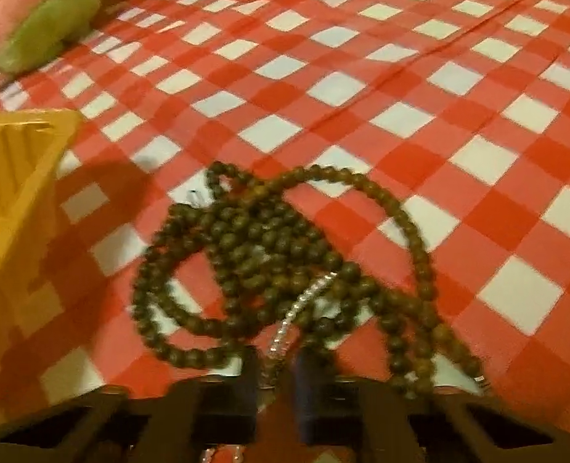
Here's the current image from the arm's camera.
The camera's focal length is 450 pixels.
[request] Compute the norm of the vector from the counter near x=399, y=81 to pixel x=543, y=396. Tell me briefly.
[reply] 20.4 cm
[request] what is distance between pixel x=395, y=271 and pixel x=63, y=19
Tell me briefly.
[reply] Estimated: 44.3 cm.
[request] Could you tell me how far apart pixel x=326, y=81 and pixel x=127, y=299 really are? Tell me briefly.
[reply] Around 18.2 cm, point to point.
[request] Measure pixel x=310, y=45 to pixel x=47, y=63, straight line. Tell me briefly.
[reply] approx 30.8 cm
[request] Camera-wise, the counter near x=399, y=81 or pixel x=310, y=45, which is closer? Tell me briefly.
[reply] the counter near x=399, y=81
